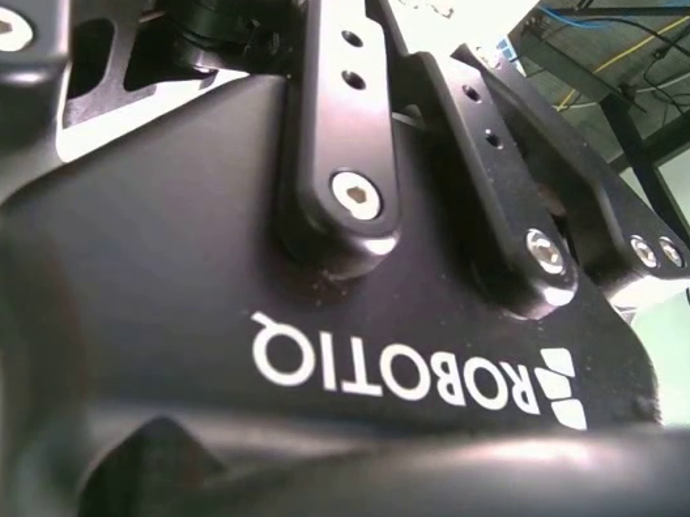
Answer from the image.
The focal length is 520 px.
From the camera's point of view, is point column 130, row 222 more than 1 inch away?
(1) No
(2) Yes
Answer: (2) Yes
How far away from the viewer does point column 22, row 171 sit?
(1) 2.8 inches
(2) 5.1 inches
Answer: (1) 2.8 inches
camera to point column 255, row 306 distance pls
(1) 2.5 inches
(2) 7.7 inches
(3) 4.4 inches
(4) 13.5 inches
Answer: (1) 2.5 inches
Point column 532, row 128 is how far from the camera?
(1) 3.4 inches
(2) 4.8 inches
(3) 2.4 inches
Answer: (2) 4.8 inches
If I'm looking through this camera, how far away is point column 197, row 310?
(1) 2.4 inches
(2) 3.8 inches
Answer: (1) 2.4 inches
